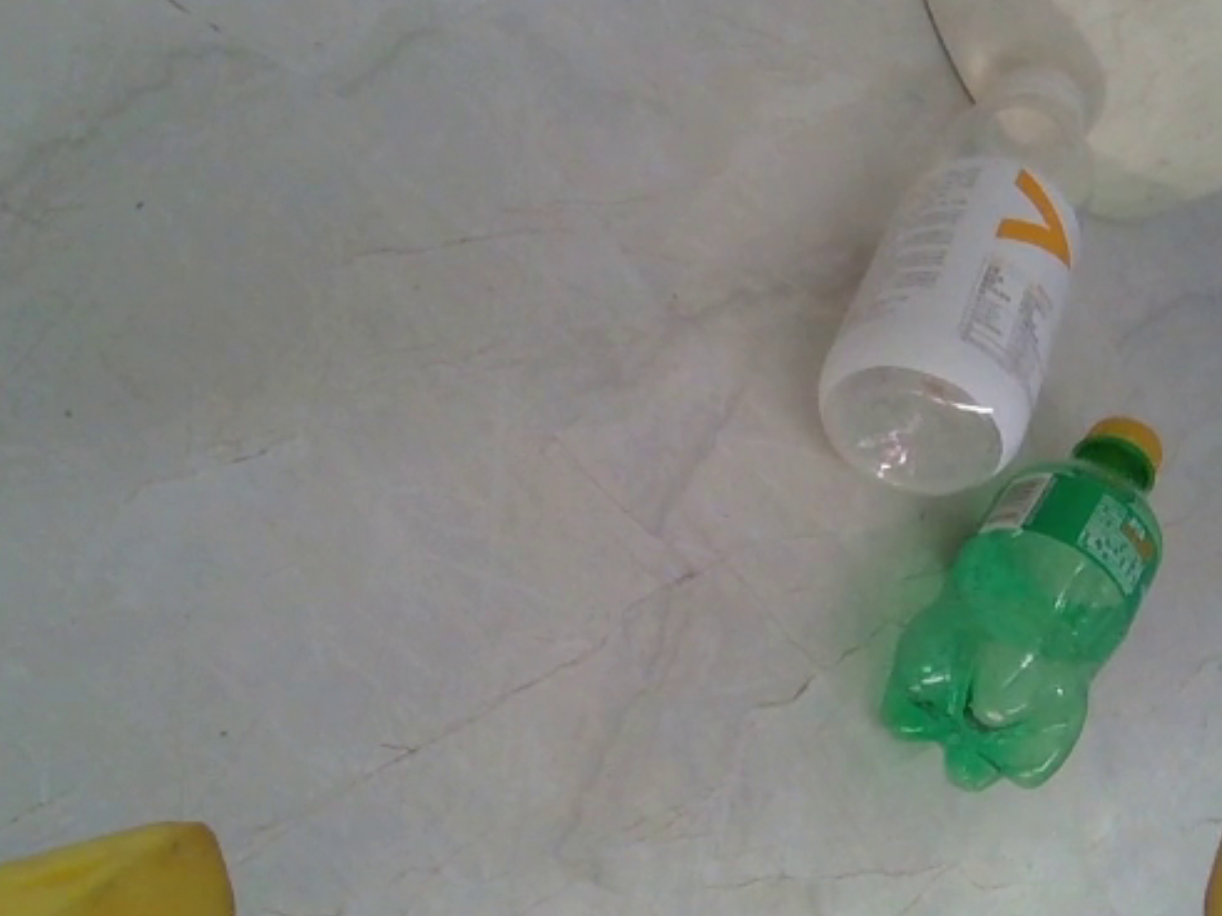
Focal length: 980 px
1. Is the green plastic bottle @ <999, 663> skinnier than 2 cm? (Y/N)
N
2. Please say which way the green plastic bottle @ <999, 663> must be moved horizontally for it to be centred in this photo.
left
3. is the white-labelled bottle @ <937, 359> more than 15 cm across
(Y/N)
N
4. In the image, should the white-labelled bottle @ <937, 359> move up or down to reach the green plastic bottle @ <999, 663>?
down
